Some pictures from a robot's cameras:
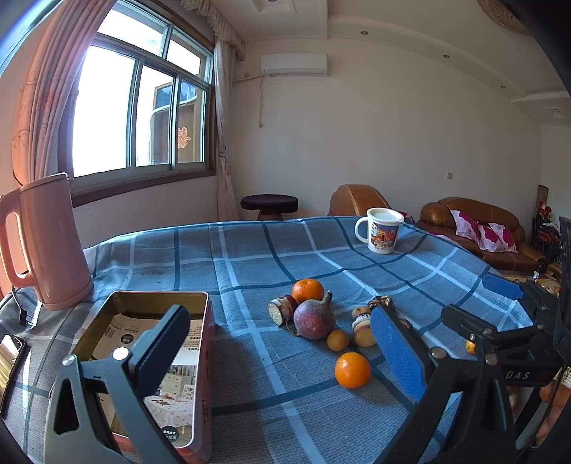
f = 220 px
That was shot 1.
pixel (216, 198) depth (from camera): 7.9 feet
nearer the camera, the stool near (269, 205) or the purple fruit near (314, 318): the purple fruit
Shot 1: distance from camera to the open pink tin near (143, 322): 0.8 feet
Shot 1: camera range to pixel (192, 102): 6.0 feet
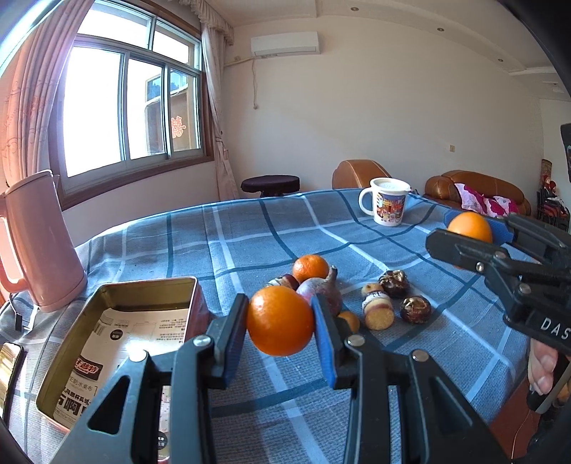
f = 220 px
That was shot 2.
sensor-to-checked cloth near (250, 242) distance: 1.3 feet
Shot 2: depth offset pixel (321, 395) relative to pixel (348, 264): -0.6 feet
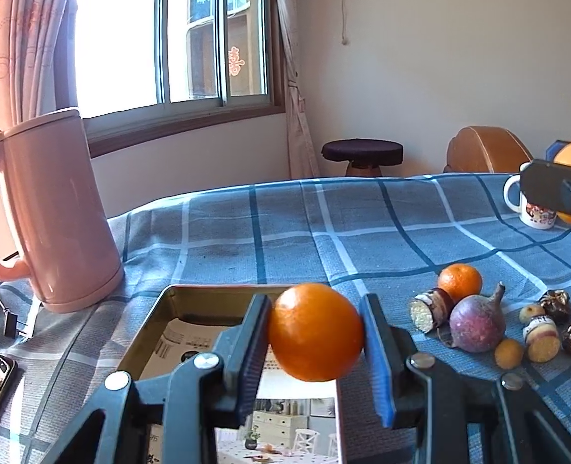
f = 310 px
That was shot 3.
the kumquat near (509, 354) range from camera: 0.6 feet
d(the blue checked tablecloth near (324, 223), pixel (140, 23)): 4.6 feet
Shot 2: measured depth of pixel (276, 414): 0.4 feet
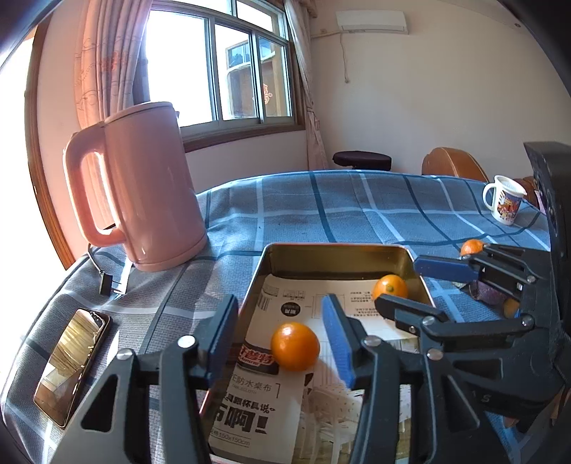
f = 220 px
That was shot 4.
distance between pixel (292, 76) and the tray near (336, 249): 7.8 feet
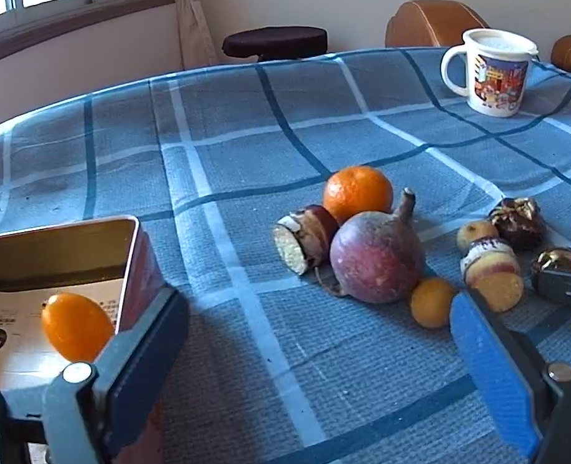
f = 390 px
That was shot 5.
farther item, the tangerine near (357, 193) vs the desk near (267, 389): the tangerine
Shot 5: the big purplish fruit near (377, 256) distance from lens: 0.6 feet
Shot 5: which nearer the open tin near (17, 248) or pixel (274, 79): the open tin near (17, 248)
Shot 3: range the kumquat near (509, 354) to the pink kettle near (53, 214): 1.5 feet
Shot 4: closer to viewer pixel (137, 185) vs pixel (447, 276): pixel (447, 276)
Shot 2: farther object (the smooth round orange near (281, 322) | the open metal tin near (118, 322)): the open metal tin
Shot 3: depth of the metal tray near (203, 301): 0.9 feet
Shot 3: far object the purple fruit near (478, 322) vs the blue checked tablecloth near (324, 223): the blue checked tablecloth
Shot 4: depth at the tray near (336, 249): 0.7 feet
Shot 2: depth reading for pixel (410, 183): 7.5 feet
